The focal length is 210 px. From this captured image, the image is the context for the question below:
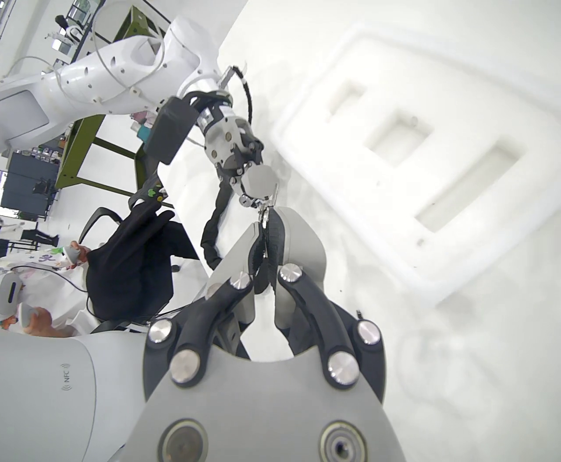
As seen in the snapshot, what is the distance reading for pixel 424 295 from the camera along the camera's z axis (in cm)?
17.9

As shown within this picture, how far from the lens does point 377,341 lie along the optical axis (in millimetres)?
68

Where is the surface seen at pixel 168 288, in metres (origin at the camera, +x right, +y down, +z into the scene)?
(-0.385, 0.240, 0.781)

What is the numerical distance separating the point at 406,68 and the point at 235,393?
33.0cm

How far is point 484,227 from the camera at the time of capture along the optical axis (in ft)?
0.535

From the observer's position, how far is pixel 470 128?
0.181m

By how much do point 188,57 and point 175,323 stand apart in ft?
1.151

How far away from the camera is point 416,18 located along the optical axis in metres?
0.251

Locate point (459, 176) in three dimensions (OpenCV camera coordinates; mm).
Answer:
(177, -45, 183)

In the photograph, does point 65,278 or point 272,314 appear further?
point 65,278

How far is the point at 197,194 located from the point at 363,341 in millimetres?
492

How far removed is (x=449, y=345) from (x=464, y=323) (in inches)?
1.06

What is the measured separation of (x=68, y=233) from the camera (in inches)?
140.77

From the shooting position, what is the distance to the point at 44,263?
0.756 meters

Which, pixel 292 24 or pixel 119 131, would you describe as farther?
pixel 119 131

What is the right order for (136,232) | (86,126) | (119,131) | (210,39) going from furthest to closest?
1. (119,131)
2. (86,126)
3. (136,232)
4. (210,39)

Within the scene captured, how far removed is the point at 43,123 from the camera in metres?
0.309
